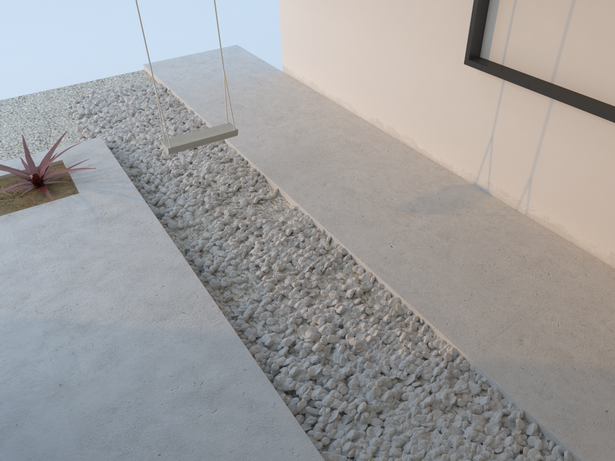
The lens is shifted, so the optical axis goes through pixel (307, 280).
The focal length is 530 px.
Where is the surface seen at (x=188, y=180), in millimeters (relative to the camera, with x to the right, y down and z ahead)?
(-824, -692, 3684)

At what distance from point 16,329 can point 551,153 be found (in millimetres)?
2879

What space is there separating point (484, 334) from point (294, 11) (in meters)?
3.50

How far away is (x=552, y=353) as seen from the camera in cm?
237

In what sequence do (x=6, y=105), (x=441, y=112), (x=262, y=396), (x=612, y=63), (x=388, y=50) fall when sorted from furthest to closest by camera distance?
(x=6, y=105) → (x=388, y=50) → (x=441, y=112) → (x=612, y=63) → (x=262, y=396)

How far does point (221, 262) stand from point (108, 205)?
3.02 ft

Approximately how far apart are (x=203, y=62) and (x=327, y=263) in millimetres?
3553

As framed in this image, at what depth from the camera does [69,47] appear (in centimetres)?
832

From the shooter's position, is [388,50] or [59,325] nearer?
[59,325]

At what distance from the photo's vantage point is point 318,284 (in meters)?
2.83

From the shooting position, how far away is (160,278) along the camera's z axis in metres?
2.76

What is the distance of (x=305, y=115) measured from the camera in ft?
14.4

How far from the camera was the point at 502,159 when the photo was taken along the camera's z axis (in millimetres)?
3190

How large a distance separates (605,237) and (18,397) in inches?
115

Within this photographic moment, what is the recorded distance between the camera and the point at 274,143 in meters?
4.04

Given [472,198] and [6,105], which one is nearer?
[472,198]

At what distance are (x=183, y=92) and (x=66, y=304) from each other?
2915 millimetres

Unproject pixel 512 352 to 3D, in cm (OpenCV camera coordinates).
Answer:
(92, 32, 238)

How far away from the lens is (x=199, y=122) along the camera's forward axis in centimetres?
443

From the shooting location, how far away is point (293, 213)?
11.0 feet

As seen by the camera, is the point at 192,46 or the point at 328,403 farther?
the point at 192,46

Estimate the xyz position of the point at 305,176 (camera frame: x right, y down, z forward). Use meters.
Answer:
(-0.01, -0.71, 3.63)

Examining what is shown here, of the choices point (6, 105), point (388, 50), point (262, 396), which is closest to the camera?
point (262, 396)
